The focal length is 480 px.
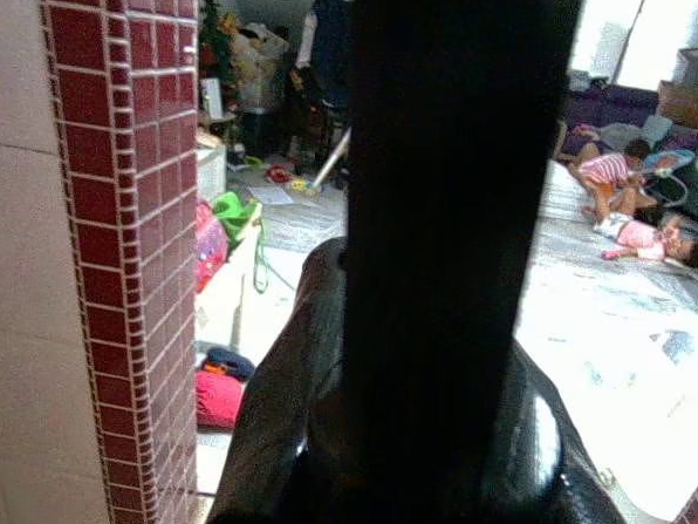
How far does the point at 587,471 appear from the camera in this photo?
65 millimetres

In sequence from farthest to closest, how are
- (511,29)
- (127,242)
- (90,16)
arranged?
(127,242)
(90,16)
(511,29)

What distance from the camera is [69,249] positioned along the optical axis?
20.44 inches

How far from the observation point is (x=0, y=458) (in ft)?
2.26

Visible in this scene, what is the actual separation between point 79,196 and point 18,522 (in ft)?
1.93

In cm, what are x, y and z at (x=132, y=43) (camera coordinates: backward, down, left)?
(-44.9, -20.9, 20.8)

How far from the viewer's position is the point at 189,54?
565 millimetres

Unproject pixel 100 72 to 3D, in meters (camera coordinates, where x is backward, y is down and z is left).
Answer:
(-0.435, -0.176, 0.231)

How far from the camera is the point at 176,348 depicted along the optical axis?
0.67 m

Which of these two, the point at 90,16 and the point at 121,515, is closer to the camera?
the point at 90,16

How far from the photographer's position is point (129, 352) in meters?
0.56

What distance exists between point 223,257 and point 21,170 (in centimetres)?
49.1

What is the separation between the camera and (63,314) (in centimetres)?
55.8

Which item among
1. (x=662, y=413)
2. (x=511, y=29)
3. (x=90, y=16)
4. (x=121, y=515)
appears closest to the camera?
(x=511, y=29)

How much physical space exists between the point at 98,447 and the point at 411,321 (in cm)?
72.5

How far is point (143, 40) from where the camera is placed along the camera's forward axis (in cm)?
46.6

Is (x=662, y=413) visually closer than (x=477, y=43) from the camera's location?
No

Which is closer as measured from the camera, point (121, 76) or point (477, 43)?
point (477, 43)

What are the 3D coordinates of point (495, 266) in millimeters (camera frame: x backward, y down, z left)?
(-54, 0, -17)

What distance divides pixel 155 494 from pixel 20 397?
22.5 cm

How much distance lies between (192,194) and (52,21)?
25.6 centimetres

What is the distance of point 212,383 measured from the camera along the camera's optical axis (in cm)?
108.0

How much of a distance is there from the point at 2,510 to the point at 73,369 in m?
0.35
